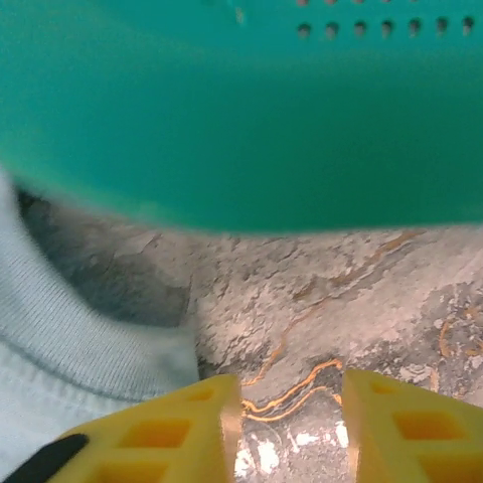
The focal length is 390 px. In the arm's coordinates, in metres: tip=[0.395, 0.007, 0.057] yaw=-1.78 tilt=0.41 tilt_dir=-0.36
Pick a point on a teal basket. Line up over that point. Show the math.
Teal basket: at (286, 111)
Where the gripper would land: (282, 341)
Gap right in the image ≈ 0.004 m
Gap up in the image ≈ 0.079 m
Image right, in the arm's axes = (cos(yaw), sin(yaw)) = (cos(-1.78), sin(-1.78)) = (-0.208, -0.978)
Image up, in the arm's axes = (-sin(yaw), cos(yaw)) = (0.978, -0.208)
Move = gap right × image right + gap up × image up = 0.004 × (-0.208, -0.978) + 0.079 × (0.978, -0.208) = (0.076, -0.020) m
Target = tip + move = (0.395, 0.007) + (0.076, -0.020) = (0.471, -0.013) m
Distance to move = √(0.076² + (-0.020)²) = 0.079 m
Lined up before the move (within 0.02 m)? 0.079 ≥ 0.02, so no
